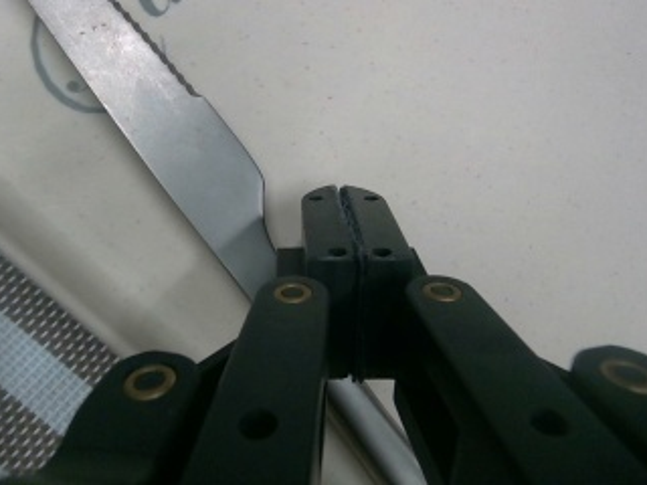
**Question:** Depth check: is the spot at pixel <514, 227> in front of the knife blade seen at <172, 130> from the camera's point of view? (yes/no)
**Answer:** No.

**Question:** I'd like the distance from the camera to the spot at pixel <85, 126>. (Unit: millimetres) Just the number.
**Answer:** 99

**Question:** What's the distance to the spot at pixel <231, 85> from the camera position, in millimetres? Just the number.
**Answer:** 110

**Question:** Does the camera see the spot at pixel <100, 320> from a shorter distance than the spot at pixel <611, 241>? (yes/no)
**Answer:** Yes.

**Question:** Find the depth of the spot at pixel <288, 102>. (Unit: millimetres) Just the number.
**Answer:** 114

